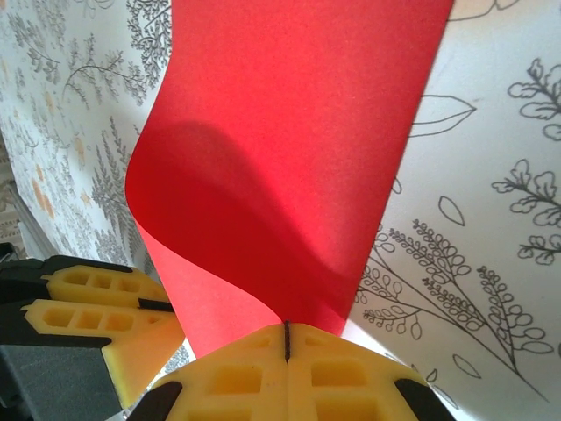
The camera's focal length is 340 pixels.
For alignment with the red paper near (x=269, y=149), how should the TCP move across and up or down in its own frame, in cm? Left 0.5 cm, up 4.5 cm
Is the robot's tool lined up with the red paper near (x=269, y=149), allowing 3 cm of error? No
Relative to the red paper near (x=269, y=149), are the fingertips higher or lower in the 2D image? Lower
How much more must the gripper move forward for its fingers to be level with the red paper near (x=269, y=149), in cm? 2.9 cm
